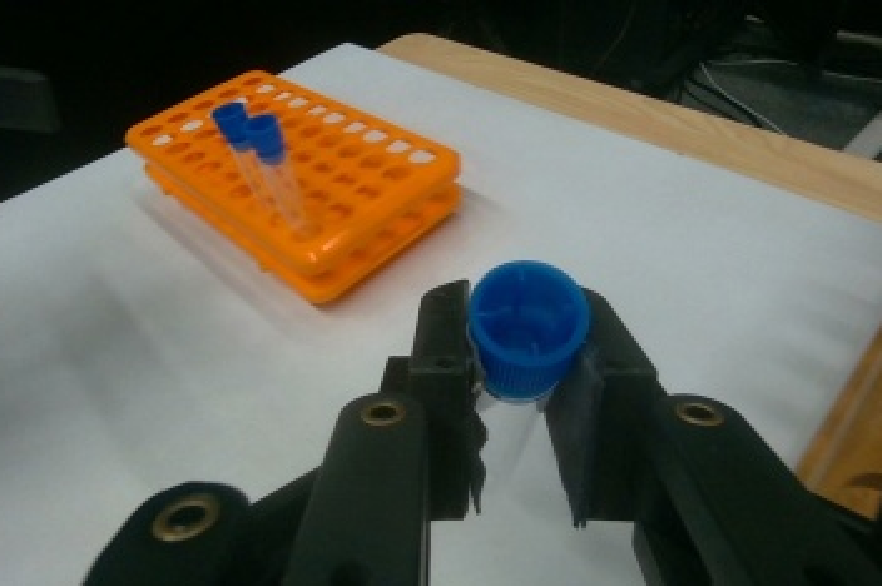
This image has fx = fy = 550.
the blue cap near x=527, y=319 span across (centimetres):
2
